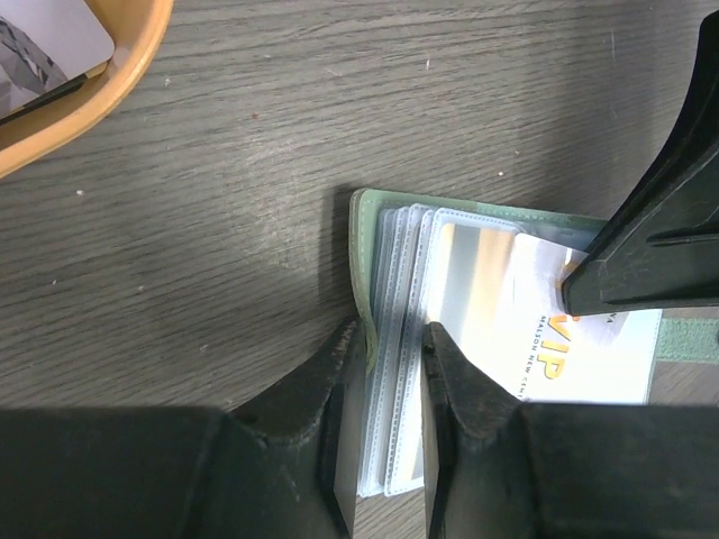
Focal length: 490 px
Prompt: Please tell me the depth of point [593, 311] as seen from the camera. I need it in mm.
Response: 169 millimeters

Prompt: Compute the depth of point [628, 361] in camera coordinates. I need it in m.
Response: 0.194 meters

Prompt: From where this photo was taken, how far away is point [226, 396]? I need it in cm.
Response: 14.2 centimeters

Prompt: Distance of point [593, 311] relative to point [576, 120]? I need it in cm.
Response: 8.5 centimeters

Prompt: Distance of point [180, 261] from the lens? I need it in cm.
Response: 12.8 centimeters

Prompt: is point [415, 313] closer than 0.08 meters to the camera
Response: no

